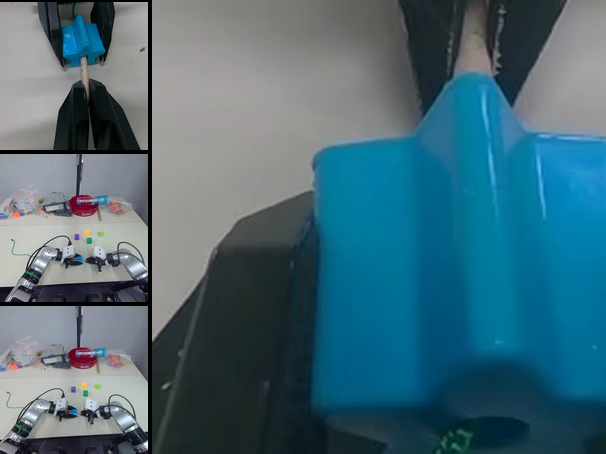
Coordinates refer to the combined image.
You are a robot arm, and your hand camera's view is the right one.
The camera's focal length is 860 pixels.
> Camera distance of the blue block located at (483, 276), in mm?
72
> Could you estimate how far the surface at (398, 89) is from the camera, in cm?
12.0
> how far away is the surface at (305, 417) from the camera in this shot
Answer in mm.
72
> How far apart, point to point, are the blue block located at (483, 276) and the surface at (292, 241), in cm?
1.8
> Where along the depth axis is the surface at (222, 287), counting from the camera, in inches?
2.9
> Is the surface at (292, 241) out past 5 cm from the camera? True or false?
True
